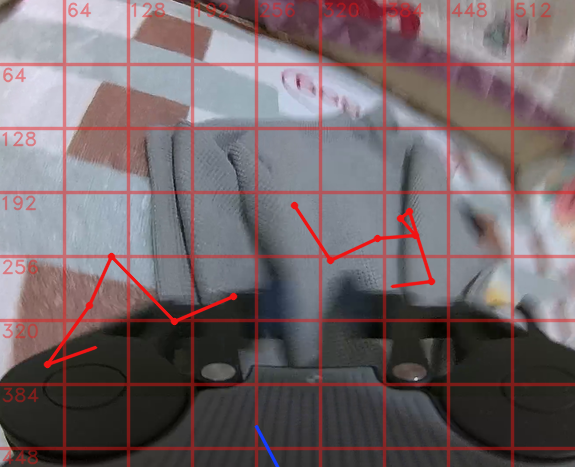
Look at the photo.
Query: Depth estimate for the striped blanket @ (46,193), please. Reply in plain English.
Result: The depth is 0.132 metres.
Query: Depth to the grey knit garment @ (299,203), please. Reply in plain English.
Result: Roughly 0.181 metres.
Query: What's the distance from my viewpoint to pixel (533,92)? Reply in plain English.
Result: 0.373 metres from the camera.
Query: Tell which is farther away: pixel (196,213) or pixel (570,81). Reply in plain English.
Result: My answer is pixel (570,81).
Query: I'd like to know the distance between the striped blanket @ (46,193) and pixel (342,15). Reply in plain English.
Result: Somewhere around 0.341 metres.
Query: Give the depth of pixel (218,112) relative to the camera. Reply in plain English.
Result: Roughly 0.221 metres from the viewpoint.
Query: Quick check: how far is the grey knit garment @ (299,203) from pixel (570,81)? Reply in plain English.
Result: 0.541 metres or so.
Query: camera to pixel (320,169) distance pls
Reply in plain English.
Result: 0.201 metres.
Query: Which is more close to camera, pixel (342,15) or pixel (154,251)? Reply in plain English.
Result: I'd say pixel (154,251).
